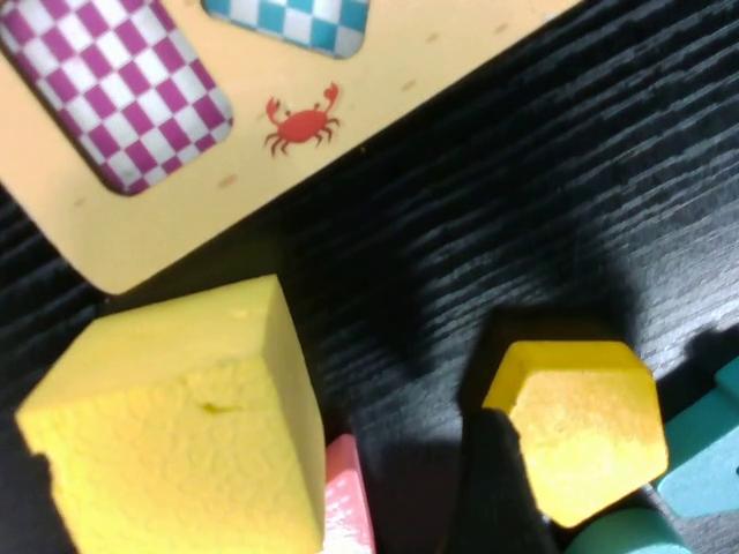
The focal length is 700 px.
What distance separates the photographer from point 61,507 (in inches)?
3.95

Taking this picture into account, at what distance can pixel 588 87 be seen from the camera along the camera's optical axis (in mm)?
125

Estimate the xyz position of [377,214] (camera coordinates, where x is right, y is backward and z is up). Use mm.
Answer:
(1, -128, 13)

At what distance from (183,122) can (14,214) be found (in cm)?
3.5

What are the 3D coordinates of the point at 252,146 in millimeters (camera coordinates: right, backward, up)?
(-20, -116, 23)

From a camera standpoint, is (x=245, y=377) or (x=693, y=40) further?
(x=693, y=40)

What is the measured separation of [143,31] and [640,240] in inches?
3.75

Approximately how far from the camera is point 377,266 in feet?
0.43

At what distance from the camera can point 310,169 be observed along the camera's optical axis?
118 mm

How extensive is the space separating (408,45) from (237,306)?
0.05m

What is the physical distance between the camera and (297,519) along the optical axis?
0.10m

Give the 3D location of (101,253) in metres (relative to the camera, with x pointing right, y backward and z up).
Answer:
(-0.046, -0.119, 0.005)

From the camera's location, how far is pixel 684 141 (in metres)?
0.13

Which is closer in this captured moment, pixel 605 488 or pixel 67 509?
pixel 67 509

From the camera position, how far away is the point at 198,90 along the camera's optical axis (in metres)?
0.12

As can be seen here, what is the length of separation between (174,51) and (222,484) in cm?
6.8

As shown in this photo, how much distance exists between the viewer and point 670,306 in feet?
0.46

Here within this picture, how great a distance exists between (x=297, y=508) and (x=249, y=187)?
0.05 meters

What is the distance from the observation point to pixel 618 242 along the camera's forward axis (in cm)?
13.4
